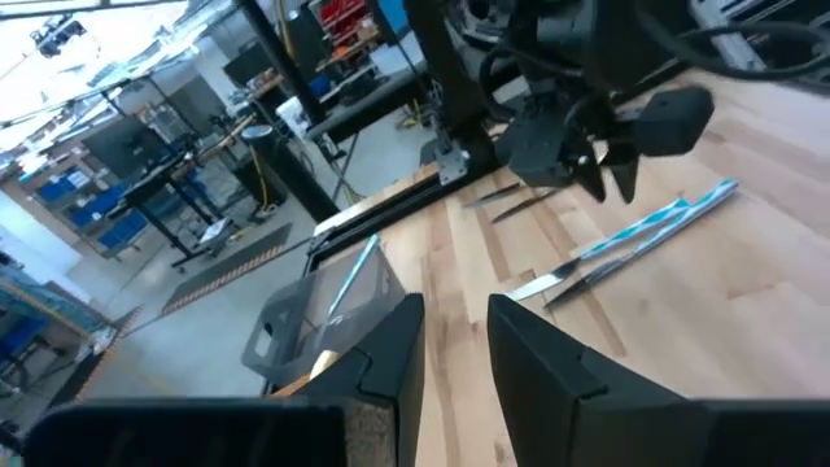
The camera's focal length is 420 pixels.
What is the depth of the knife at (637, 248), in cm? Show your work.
True size ≈ 22.0 cm
Endpoints: (554, 306), (735, 182)
Apparent size = √((735 - 554)² + (306 - 182)²) = 219 px
Depth = focal length × true size / apparent size = 420 × 22.0 / 219 = 42.2 cm
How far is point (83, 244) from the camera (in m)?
5.12
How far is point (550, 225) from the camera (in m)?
0.54
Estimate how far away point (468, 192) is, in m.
0.72
